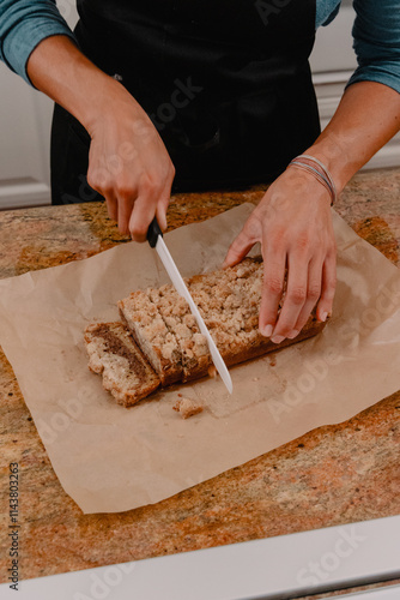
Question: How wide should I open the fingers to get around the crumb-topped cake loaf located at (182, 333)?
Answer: 3.8 inches

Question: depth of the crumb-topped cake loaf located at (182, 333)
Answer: 35.7 inches

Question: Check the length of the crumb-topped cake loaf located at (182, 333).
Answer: 9.0 inches

